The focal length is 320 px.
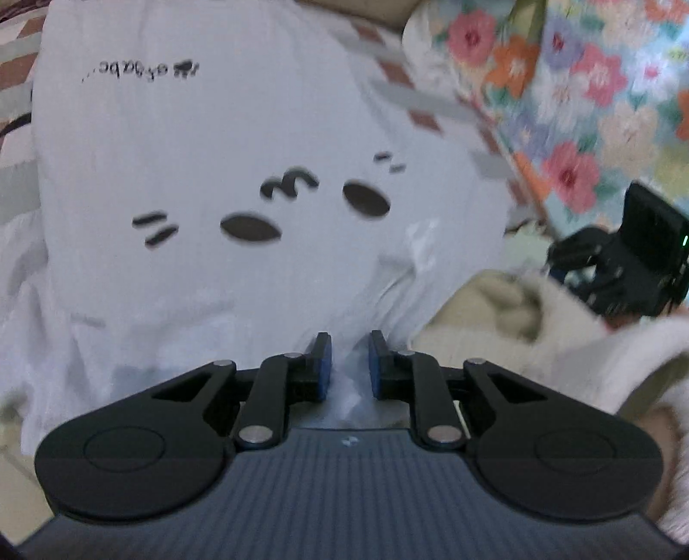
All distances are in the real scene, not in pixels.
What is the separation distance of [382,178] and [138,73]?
1.012 ft

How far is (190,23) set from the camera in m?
0.30

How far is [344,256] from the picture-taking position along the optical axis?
29.1 cm

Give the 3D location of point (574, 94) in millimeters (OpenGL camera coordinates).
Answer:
(521, 407, -521)

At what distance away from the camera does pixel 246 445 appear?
5.7 centimetres

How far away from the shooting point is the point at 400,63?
0.52 metres

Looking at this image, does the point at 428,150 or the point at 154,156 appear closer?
the point at 154,156

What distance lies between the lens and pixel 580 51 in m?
0.47

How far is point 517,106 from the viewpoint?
2.101 ft

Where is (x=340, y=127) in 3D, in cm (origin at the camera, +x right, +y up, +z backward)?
(-0.8, 17.1, -35.5)

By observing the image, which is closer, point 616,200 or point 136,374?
point 136,374

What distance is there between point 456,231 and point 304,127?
223 mm

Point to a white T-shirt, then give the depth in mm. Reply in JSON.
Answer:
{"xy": [215, 150], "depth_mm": 266}

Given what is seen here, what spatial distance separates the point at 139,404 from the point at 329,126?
1.146ft

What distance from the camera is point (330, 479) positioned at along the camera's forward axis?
0.162ft

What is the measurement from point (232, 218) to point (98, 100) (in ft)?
0.66

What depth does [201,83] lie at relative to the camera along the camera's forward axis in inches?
11.02

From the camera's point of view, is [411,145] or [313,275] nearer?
[313,275]
